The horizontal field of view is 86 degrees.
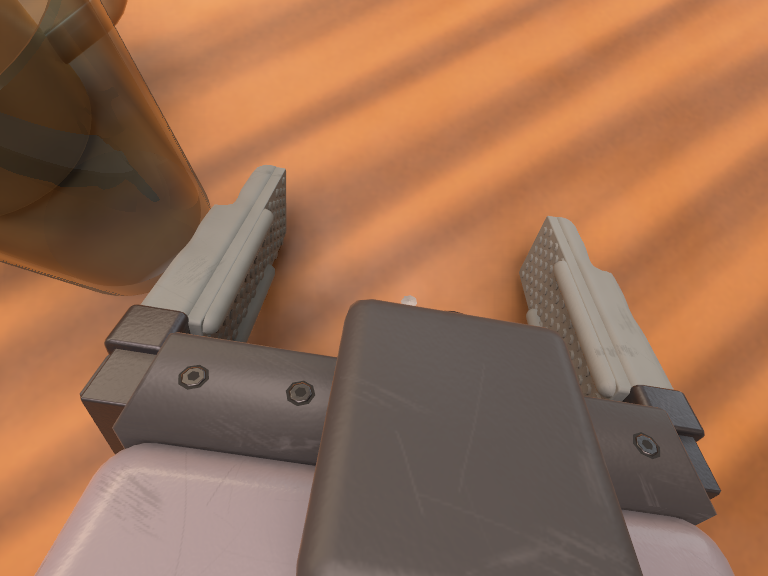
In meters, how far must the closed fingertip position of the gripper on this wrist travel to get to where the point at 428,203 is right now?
0.023

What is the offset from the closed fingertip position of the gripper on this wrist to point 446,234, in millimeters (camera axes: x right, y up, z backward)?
(16, -2, -15)

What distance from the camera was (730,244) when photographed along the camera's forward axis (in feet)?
0.598

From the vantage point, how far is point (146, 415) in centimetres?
6.2

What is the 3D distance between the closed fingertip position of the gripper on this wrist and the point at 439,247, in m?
0.020

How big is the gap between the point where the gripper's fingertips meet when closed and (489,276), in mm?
40

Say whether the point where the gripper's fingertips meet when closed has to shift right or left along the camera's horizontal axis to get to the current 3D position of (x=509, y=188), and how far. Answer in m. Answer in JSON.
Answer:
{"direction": "right", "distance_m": 0.045}

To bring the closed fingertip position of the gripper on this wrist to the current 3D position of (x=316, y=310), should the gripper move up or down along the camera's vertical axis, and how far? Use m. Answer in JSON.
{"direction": "down", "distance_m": 0.033}

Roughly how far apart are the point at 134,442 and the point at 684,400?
0.358 feet

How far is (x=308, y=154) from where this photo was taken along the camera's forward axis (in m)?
0.175

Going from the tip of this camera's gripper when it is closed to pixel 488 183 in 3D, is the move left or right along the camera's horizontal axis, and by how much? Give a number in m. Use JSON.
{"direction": "right", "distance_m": 0.035}

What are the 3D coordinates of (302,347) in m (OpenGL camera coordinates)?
(-0.031, -0.022, -0.154)

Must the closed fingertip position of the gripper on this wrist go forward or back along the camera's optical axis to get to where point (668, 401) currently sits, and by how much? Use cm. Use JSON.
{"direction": "back", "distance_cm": 6.5}

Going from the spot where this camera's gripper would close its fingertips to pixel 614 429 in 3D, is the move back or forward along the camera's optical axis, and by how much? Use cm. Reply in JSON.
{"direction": "back", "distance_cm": 8.3}

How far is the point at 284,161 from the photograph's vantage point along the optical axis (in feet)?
0.567

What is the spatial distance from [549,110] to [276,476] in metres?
0.196

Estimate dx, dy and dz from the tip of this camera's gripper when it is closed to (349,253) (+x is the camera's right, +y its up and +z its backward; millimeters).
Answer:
(-24, -11, -9)

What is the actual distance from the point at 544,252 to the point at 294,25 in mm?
154

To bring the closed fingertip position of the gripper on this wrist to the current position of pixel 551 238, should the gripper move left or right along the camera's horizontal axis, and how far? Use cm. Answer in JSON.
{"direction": "right", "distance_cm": 4.8}

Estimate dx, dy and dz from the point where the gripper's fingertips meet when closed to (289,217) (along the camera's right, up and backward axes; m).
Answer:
(-0.049, 0.004, -0.011)
